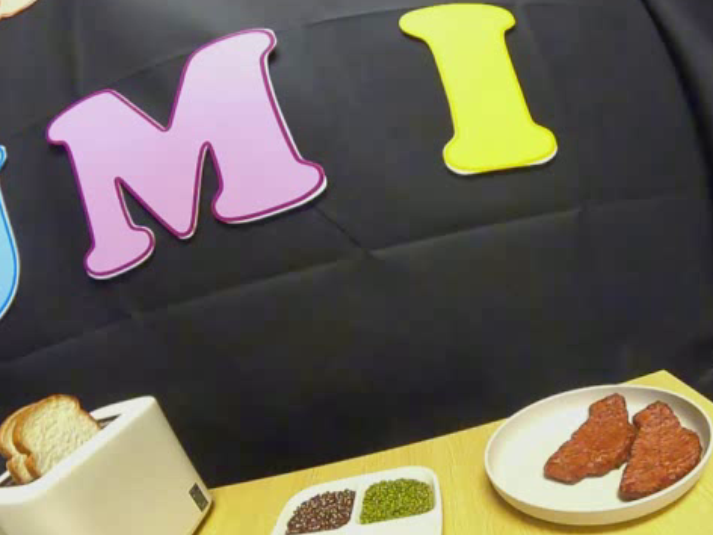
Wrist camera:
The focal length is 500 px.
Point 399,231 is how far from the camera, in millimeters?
611 millimeters.

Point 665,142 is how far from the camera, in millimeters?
606 millimeters.

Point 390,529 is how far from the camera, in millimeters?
336 millimeters.

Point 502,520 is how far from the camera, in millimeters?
318 millimeters.

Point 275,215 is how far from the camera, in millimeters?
612 millimeters.

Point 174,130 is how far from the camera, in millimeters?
610 millimeters.

